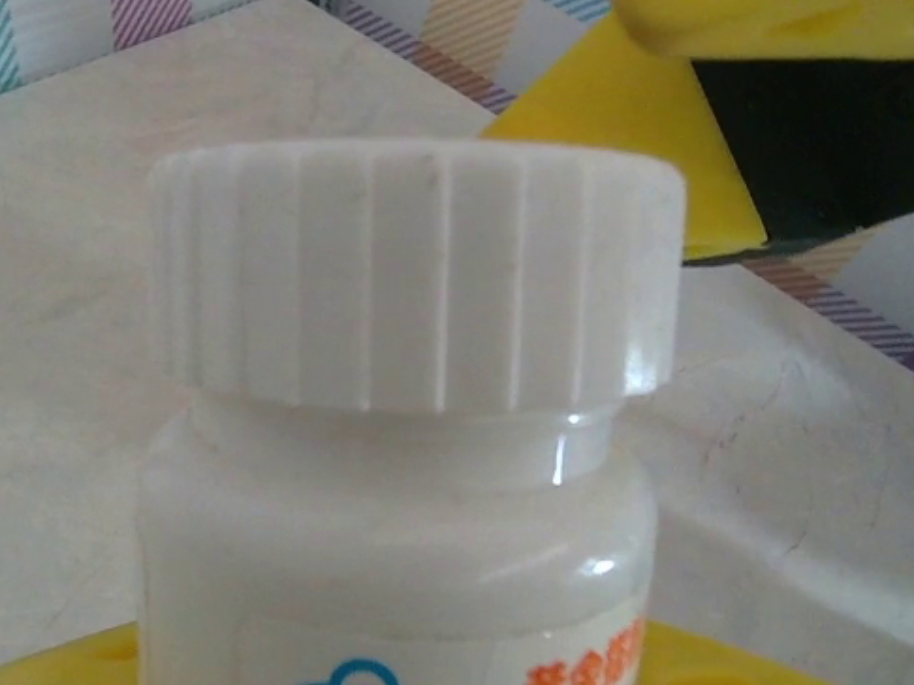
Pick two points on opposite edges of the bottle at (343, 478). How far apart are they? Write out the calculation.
Real size ≈ 4.2 cm
Opposite edges: (145, 469), (648, 493)
Size in pixels = √((648 - 145)² + (493 - 469)²) = 504 px
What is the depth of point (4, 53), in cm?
51.4
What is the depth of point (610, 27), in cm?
14.0
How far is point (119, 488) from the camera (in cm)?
35.5
